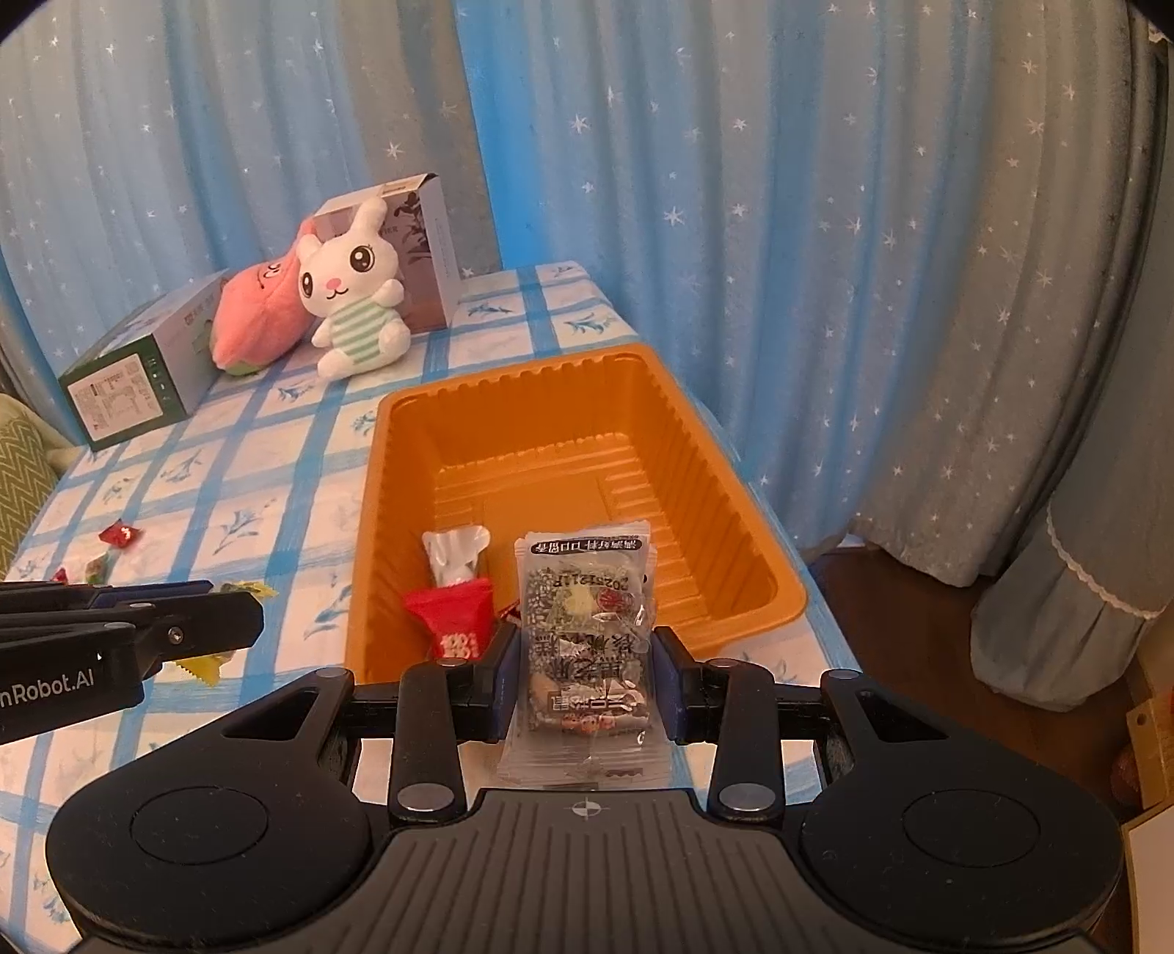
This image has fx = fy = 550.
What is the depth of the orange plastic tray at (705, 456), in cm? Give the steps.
True size ≈ 22.2 cm
Opposite edges: (358, 524), (749, 494)
Apparent size = √((749 - 358)² + (524 - 494)²) = 392 px
Distance = focal length · true size / apparent size = 550 · 22.2 / 392 = 31.1 cm
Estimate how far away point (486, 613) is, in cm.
28.9
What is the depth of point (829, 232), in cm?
73.0
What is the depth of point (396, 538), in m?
0.32
